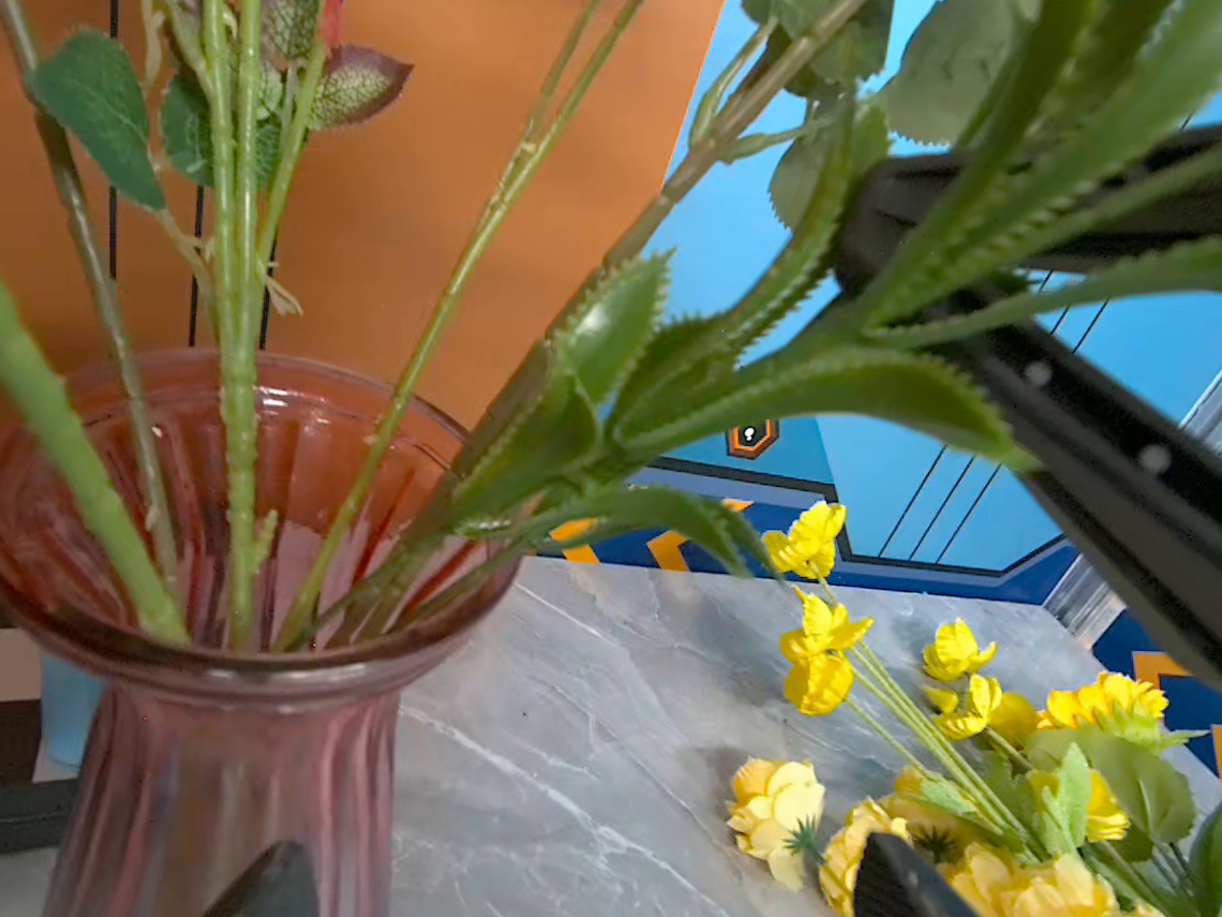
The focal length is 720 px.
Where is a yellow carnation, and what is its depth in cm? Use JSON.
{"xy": [780, 798], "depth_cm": 35.5}
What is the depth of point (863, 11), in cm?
13.4
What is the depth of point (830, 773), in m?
0.44
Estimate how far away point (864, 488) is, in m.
0.60
